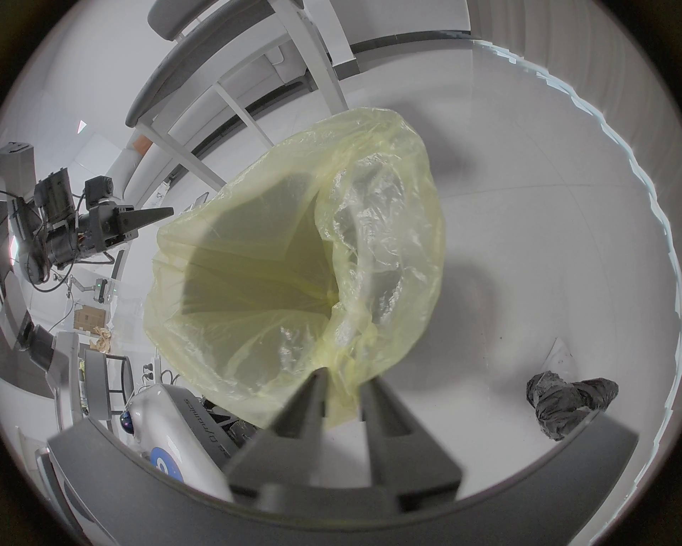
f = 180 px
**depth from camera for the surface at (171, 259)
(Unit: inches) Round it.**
About 6 inches.

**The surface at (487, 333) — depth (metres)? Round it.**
About 0.25 metres.

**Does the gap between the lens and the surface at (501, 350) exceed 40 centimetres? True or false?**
False.

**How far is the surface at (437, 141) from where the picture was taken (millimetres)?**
About 389 millimetres.

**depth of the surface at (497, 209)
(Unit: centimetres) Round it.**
About 29 centimetres.

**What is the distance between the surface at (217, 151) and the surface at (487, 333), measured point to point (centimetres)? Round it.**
About 170 centimetres.

